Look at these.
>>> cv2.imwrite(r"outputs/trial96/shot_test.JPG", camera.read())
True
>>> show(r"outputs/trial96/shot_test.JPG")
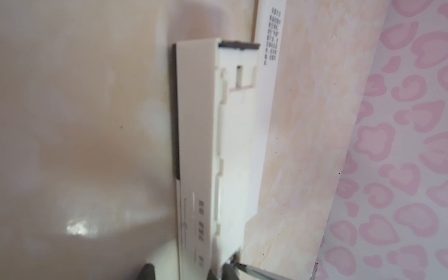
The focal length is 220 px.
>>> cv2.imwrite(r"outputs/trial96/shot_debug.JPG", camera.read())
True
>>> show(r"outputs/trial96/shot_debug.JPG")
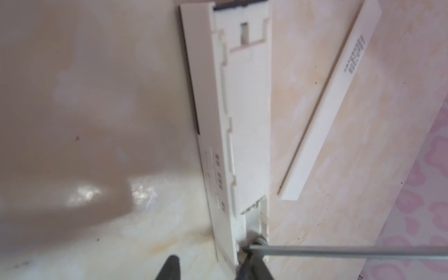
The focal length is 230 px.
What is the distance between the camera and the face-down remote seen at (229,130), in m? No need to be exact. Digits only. 0.09
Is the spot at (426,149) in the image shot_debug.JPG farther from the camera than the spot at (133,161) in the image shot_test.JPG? yes
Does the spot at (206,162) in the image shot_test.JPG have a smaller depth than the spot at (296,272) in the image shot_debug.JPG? yes
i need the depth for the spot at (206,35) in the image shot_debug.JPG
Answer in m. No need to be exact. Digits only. 0.08
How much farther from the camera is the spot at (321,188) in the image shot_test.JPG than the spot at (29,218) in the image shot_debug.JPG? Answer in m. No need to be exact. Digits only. 0.34
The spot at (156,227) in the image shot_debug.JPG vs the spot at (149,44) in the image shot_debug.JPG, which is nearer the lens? spot at (149,44) in the image shot_debug.JPG
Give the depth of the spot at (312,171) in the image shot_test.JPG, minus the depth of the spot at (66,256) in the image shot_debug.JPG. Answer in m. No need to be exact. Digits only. 0.23
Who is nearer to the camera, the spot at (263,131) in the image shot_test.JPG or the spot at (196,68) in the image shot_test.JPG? spot at (196,68) in the image shot_test.JPG
